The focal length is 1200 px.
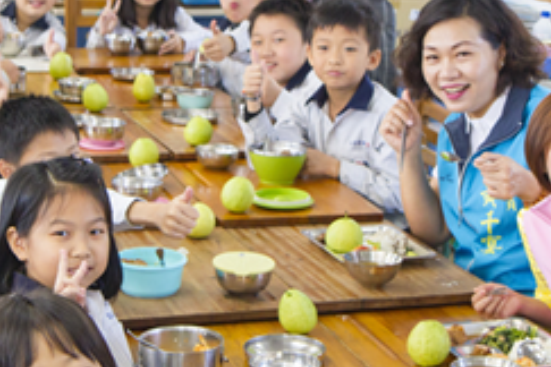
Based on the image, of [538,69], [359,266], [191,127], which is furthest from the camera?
[191,127]

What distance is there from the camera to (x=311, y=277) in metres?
2.37

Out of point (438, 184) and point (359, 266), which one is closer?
point (359, 266)

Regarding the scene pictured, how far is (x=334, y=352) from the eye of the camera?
2.03 m

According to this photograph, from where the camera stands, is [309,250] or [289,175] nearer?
[309,250]

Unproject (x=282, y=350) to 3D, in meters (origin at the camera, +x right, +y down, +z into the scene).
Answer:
(0.01, 0.27, 1.99)

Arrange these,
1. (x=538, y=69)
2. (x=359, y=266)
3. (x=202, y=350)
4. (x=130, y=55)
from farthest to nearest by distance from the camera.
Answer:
1. (x=130, y=55)
2. (x=538, y=69)
3. (x=359, y=266)
4. (x=202, y=350)

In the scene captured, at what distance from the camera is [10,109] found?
2.53 meters

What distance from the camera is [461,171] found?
2.82 m

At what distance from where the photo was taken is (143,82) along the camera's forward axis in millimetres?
4006

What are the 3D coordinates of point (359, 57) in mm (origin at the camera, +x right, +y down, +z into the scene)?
(227, -343, 3287)

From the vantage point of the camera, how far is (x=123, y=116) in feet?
12.4

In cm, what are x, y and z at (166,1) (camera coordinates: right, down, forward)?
(-45, -75, 490)

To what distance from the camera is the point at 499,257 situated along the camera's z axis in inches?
107

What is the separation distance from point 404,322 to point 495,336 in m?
0.19

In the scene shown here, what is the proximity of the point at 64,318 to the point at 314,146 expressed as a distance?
81.3 inches

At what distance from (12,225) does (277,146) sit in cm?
128

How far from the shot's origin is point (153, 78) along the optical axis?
4.28m

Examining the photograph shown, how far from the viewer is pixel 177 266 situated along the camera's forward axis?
7.41 feet

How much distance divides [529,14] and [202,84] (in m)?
1.69

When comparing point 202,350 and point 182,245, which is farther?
point 182,245

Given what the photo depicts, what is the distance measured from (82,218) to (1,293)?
0.71 feet

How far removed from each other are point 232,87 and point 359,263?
2192mm
